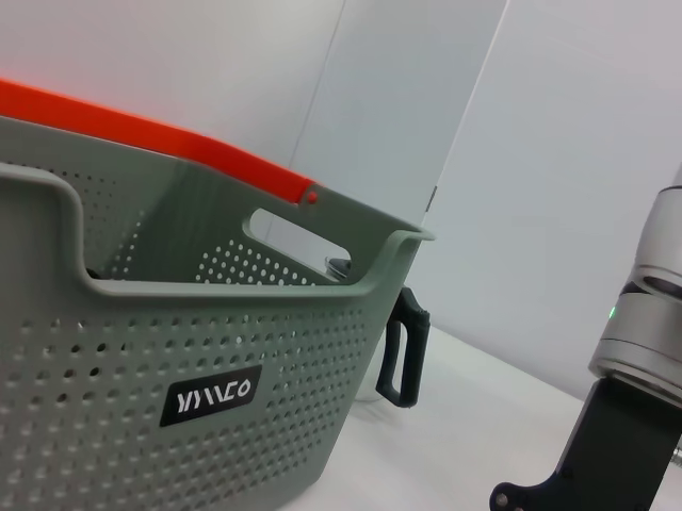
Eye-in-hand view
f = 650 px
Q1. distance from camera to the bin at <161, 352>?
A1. Roughly 26.8 cm from the viewpoint.

